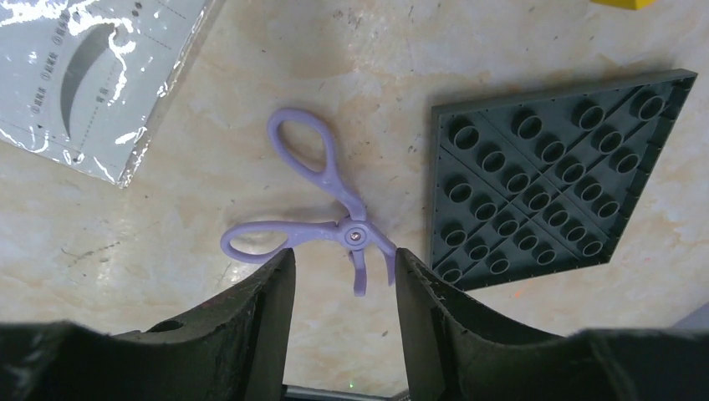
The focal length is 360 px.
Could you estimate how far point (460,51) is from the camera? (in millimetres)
156
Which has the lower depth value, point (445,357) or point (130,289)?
point (445,357)
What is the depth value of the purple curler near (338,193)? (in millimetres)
178
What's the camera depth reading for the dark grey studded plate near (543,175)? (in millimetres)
196
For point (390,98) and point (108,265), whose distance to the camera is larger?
point (108,265)
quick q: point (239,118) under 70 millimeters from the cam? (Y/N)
N
